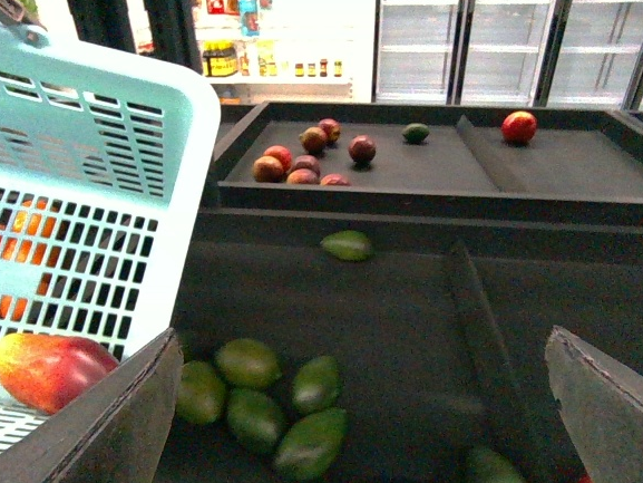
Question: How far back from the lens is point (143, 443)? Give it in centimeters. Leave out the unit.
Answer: 8.3

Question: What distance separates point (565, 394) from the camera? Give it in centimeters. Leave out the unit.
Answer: 9.3

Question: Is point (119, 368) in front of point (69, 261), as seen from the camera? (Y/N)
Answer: Y

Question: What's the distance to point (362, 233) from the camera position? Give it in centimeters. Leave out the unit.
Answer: 86.1

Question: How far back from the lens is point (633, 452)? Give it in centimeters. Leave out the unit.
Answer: 7.6

